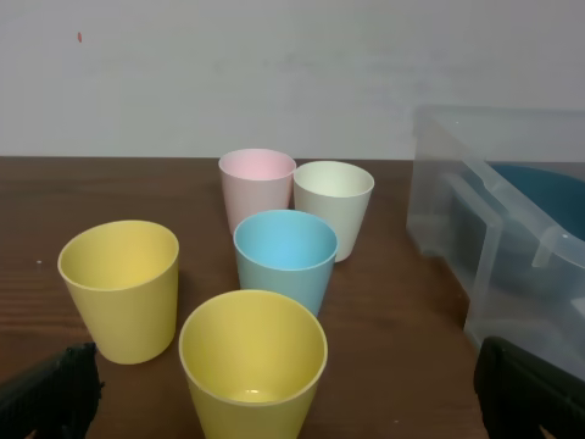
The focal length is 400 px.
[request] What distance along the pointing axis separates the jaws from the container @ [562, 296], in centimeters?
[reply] 12.8cm.
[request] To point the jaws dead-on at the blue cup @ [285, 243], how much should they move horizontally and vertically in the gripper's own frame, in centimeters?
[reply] Right by 0.5cm, down by 8.6cm.
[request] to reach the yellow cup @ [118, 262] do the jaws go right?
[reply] No.
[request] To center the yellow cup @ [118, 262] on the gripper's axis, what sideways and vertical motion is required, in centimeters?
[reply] Left by 11.9cm, down by 8.5cm.
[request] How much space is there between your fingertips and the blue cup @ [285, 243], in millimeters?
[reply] 228mm.
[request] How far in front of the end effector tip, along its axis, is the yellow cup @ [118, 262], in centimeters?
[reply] 17.8cm.
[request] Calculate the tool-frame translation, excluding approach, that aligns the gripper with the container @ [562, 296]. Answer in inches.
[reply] Right by 6.9in, down by 3.1in.
